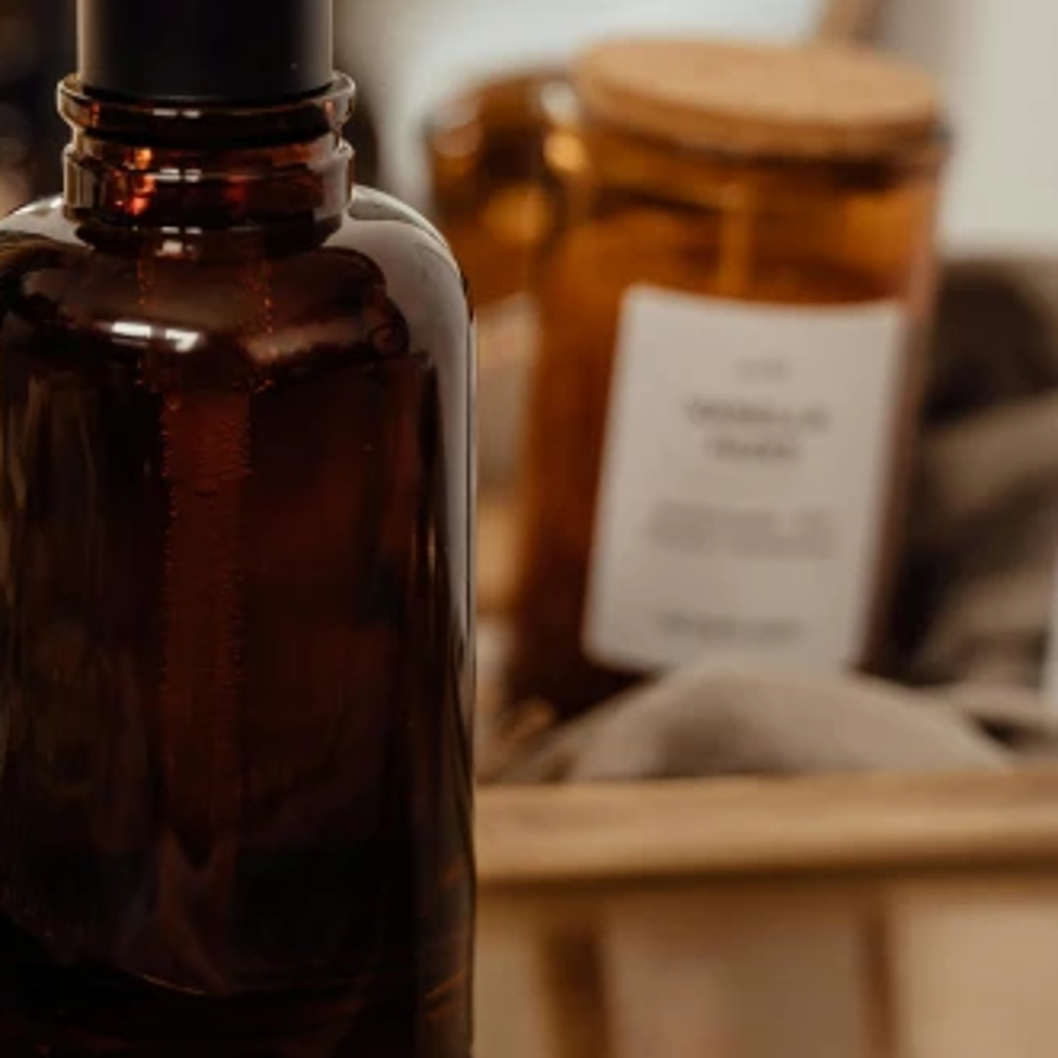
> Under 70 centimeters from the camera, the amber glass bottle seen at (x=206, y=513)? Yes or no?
yes
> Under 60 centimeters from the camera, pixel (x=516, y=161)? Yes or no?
no
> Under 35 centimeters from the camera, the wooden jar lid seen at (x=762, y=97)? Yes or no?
no
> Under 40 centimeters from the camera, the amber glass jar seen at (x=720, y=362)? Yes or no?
no
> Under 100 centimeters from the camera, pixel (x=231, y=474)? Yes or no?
yes
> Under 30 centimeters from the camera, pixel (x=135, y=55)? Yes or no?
no
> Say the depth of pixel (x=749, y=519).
69.9 centimeters
